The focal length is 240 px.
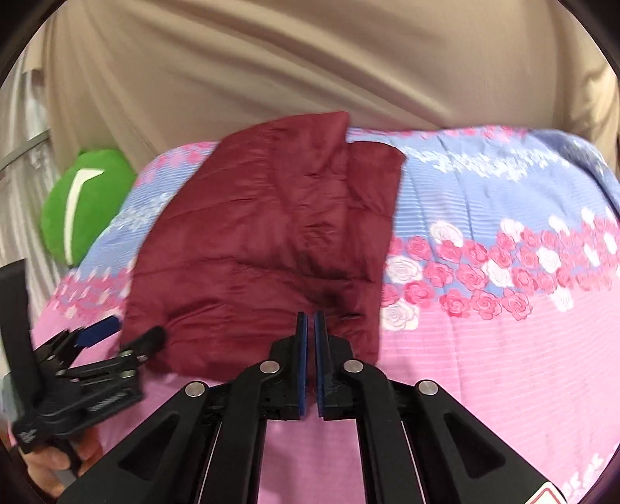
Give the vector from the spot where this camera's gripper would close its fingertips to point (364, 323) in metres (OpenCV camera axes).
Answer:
(0.032, 0.002, 0.014)

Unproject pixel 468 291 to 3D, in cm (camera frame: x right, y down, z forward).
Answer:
(13.8, 2.6, 17.7)

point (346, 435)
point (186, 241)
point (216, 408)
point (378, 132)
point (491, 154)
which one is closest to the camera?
point (216, 408)

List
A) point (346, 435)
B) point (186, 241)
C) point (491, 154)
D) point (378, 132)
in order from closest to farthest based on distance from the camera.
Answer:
point (346, 435) → point (186, 241) → point (491, 154) → point (378, 132)

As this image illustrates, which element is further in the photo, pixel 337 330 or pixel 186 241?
pixel 186 241

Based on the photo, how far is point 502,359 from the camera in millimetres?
128

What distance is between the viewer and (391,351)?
16.3 cm

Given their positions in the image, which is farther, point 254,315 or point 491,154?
point 491,154

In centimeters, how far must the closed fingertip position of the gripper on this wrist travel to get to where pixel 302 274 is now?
4.6

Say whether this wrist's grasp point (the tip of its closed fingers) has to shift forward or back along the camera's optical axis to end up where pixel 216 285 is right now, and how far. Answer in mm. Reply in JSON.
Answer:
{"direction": "forward", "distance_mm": 32}

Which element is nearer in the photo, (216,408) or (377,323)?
(216,408)

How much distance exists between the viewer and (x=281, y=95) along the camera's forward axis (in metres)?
0.369

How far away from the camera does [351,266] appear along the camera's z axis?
0.157m

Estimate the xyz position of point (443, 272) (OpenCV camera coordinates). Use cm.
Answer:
(12.1, 0.9, 19.6)

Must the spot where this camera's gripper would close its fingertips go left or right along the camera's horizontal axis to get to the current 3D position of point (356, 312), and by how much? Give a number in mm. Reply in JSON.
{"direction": "right", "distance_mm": 27}

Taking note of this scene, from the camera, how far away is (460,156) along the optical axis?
1.004 feet

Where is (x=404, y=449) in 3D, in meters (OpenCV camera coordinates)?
(0.022, 0.044, 0.041)

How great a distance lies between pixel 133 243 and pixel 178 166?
18.6 cm

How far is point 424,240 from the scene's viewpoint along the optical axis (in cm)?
22.4

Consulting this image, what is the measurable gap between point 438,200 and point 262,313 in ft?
0.776

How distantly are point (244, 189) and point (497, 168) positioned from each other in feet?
1.232

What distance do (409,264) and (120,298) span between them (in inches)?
15.30

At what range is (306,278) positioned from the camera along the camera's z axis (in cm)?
16.3

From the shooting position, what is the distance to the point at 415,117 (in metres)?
0.374

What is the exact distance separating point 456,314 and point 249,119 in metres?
0.484

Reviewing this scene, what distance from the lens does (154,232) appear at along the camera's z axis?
0.637 feet

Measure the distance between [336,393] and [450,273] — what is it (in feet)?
0.577
